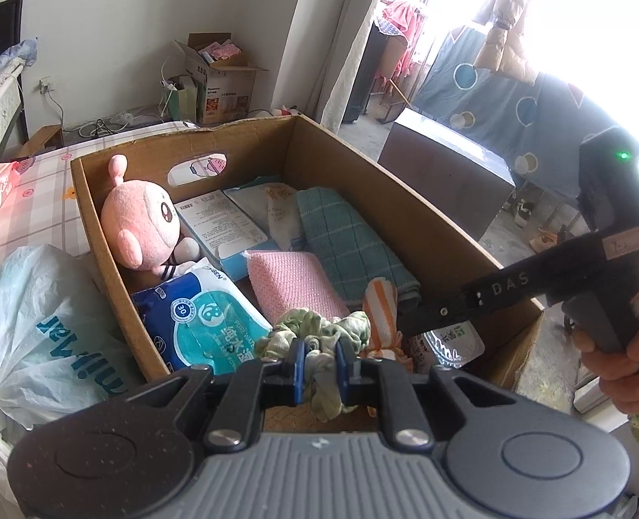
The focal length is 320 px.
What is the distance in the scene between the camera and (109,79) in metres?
1.27

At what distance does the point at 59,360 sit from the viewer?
4.89 inches

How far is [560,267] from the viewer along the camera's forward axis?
4.88 inches

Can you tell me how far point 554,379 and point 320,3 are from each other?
1.99 meters

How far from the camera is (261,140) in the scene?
14.84 inches

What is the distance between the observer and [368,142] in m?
1.95

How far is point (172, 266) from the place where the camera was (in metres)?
0.28

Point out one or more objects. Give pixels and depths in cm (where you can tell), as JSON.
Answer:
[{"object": "pink knitted cloth", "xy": [290, 283], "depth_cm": 26.6}, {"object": "white plastic bag", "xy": [48, 329]}, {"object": "open cardboard box", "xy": [180, 140], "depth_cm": 29.7}, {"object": "crumpled green cloth", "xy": [316, 325], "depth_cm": 14.7}, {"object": "teal checked towel", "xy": [346, 240], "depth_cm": 34.3}, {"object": "pink plush toy", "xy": [142, 223], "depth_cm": 23.4}]

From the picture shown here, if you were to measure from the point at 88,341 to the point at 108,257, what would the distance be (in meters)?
0.05

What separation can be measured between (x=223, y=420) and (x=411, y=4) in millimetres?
2901

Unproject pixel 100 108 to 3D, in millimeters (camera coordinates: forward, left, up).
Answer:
(1354, 1249, 878)

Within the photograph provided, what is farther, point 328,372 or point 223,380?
point 328,372

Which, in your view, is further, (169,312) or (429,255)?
(429,255)

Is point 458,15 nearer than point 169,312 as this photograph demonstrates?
No

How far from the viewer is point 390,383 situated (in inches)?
3.13

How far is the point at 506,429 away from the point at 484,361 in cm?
27.4

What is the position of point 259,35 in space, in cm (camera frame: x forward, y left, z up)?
(138.7, 32.3, 121.1)

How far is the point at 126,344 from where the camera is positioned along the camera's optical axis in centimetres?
16.4
